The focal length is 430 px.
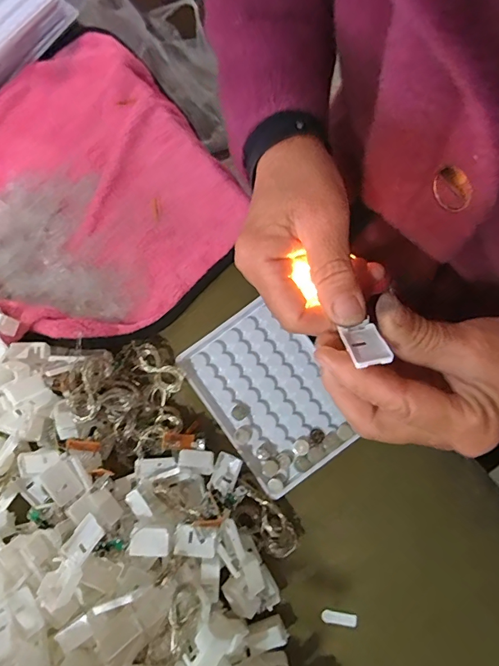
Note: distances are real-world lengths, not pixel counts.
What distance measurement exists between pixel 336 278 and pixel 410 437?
0.10 m

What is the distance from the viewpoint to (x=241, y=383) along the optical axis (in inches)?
13.29

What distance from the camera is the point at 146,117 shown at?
379mm

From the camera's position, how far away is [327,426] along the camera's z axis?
0.33 meters

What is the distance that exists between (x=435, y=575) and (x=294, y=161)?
0.30 metres

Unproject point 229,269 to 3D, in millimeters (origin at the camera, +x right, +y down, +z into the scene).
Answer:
(-17, -52, 356)

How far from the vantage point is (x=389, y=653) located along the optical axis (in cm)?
30.5

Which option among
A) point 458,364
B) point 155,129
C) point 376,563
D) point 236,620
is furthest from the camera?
point 155,129

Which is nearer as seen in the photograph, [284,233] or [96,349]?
[284,233]

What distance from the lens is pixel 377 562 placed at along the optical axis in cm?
31.9

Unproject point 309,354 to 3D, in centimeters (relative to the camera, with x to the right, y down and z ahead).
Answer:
(4.7, 1.7, 33.8)

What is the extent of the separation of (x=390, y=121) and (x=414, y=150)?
2.5cm

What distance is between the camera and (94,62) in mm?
388

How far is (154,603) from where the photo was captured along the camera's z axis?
27.6 cm

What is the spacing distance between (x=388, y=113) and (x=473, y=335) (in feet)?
0.45

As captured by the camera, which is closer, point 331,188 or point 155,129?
point 331,188

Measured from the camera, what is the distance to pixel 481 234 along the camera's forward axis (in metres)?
0.28

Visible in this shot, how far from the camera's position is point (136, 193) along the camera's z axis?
370 mm

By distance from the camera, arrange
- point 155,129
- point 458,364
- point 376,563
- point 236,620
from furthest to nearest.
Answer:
point 155,129, point 376,563, point 236,620, point 458,364

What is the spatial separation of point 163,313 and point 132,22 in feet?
2.99

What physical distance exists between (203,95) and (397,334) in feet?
3.43

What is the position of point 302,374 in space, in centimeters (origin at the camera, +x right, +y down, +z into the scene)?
(4.2, 3.3, 33.7)

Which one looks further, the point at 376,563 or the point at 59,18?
the point at 59,18
